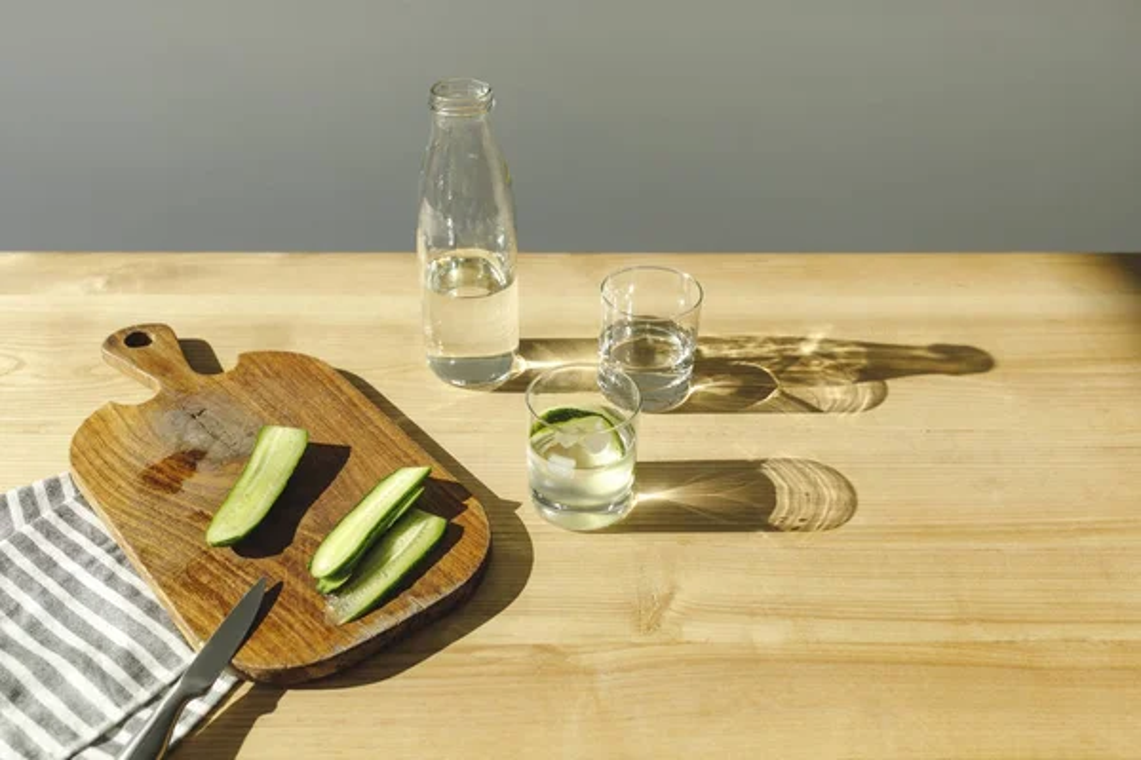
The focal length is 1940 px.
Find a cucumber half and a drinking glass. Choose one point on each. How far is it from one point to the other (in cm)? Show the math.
Cucumber half: at (386, 565), depth ≈ 125.6 cm
Drinking glass: at (582, 445), depth ≈ 131.5 cm
Gap in the image plane ≈ 14.8 cm
Depth gap = 131.5 − 125.6 = 5.9 cm
Straight-line distance = √(gap in the image plane² + depth gap²) = √(14.8² + 5.9²) = 15.9 cm
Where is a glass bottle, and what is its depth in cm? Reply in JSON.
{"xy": [466, 240], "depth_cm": 146.7}
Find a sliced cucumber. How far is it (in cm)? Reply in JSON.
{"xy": [367, 521], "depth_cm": 127.4}
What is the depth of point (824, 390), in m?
1.468
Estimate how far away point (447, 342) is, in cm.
146.6
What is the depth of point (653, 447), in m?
1.399
